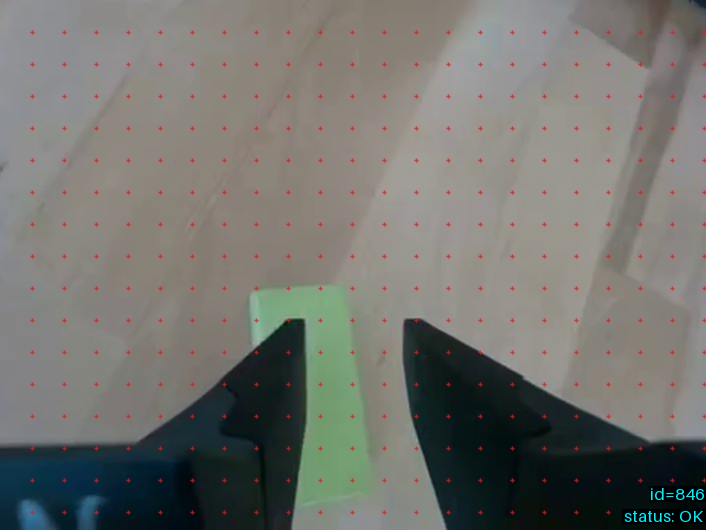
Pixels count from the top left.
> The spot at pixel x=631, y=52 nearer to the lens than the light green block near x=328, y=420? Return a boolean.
false
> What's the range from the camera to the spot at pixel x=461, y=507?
approximately 8.1 cm
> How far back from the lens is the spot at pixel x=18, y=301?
approximately 13.0 cm
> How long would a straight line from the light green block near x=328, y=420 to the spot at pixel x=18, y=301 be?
approximately 9.9 cm
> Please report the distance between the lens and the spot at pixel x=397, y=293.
approximately 16.9 cm
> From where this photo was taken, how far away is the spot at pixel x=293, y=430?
approximately 8.1 cm
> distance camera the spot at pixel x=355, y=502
approximately 14.7 cm
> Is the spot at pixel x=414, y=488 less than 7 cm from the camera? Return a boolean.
false
